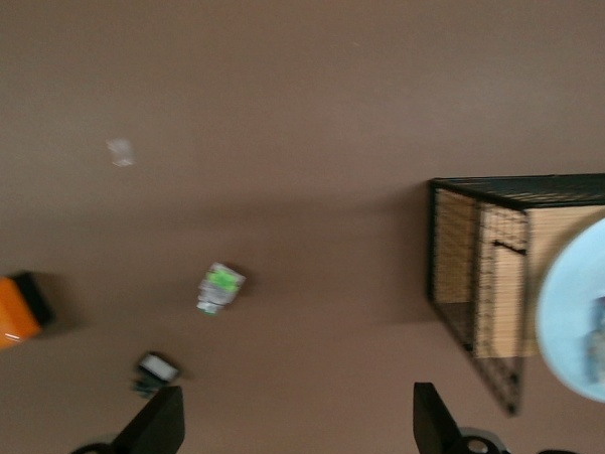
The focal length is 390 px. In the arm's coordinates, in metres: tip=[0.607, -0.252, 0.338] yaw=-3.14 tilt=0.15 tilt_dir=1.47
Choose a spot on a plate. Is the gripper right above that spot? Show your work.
Plate: pixel (600, 264)
Going straight down, the gripper lands at: (321, 229)
Gap right in the picture ~ 0.245 m
Gap up in the picture ~ 0.000 m
Picture right, in the arm's axes = (cos(yaw), sin(yaw)) = (cos(-3.14), sin(-3.14)) = (-1.000, -0.002)
Picture up, in the arm's axes = (-sin(yaw), cos(yaw)) = (0.002, -1.000)
Move = gap right * picture right + gap up * picture up = 0.245 * (-1.000, -0.002) + 0.000 * (0.002, -1.000) = (-0.245, 0.000) m
New position = tip + move = (0.607, -0.252) + (-0.245, 0.000) = (0.362, -0.252) m
Distance to move = sqrt((-0.245)**2 + 0.000**2) = 0.245 m
Lined up (within 0.02 m)? 0.245 >= 0.02, so no
